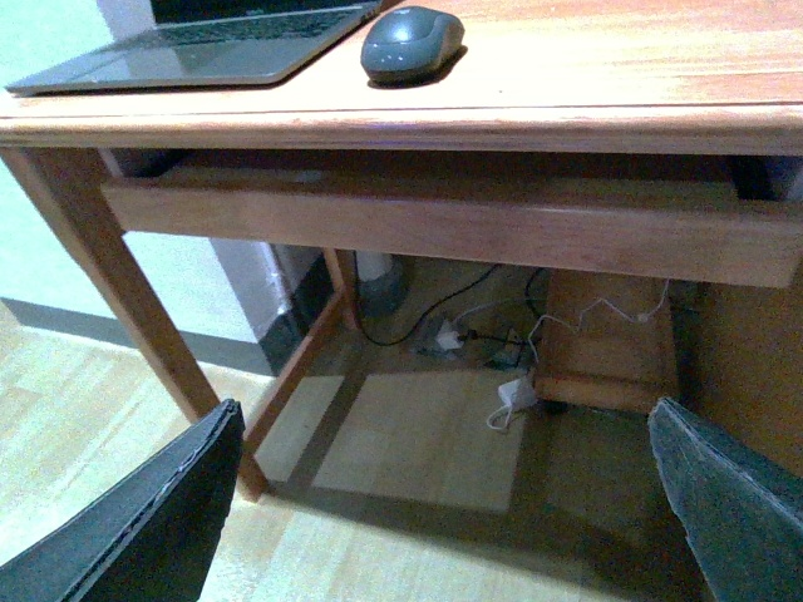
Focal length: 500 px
Query: How far does the mouse sit to either side of the jaws? In cm, please.
Result: 0.3 cm left
Query: What is the forward (approach-axis) distance from the jaw tips to the mouse? In cm, please.
Result: about 26.3 cm
